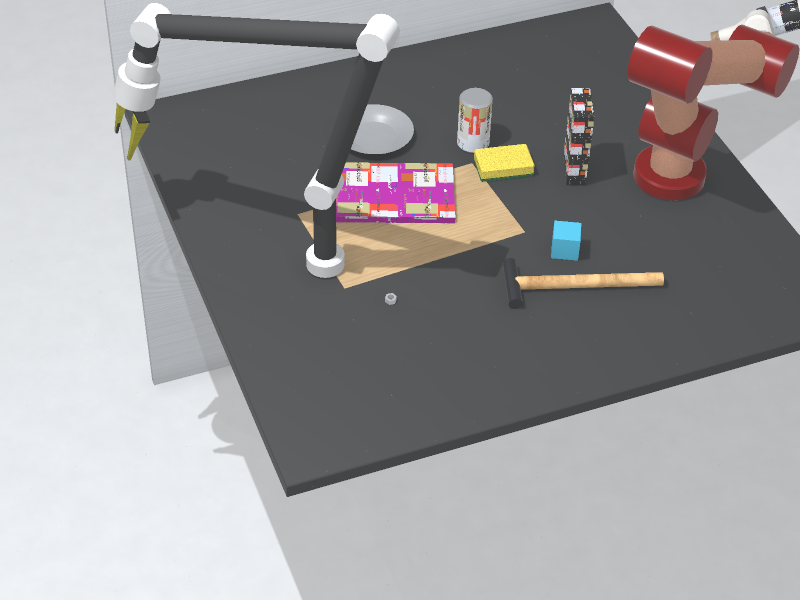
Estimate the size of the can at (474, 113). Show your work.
Real size ~ 13.2 cm
Opposite edges: (473, 152), (476, 88)
Size in pixels = sqrt((476 - 473)**2 + (152 - 88)**2) = 64 px
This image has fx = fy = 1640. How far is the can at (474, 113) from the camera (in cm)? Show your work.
Depth = focal length * real size / size in pixels = 1640 * 13.2 / 64 = 338.2 cm
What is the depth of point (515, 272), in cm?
307.5
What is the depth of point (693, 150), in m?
3.164
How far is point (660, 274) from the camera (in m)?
3.078
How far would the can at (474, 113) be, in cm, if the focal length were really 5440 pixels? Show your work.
Depth = focal length * real size / size in pixels = 5440 * 13.2 / 64 = 1122.0 cm
